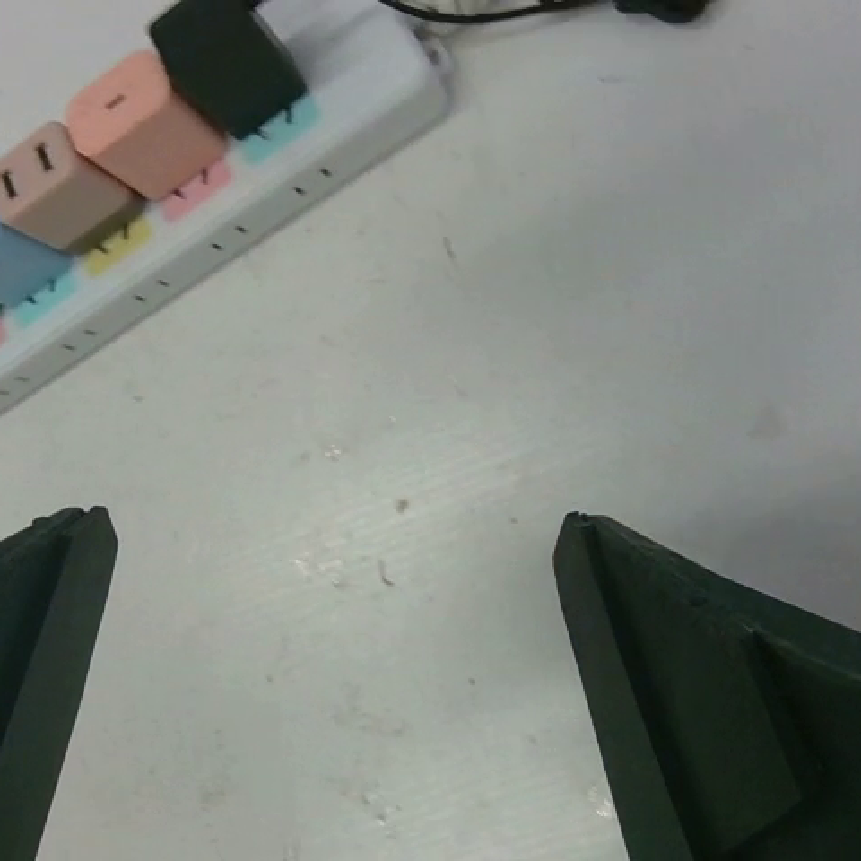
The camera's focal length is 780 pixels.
If this camera image were flipped horizontally twice, which side of the white socket strip would the black plug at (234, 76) be on: right or left?
left
From the camera's view, does putting your hand on the right side of the white socket strip and pushing move the white socket strip toward the black plug?
yes
